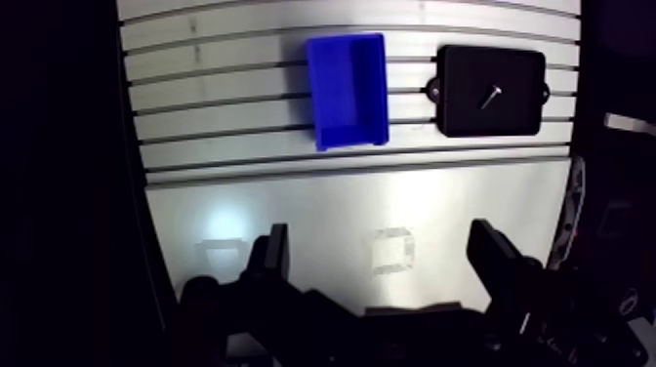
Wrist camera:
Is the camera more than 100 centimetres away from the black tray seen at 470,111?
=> No.
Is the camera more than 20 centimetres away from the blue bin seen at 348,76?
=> Yes.
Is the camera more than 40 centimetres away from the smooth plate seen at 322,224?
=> Yes.
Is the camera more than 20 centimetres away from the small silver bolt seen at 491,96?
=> Yes.
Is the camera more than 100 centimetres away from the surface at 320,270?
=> No.
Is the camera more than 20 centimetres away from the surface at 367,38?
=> Yes.
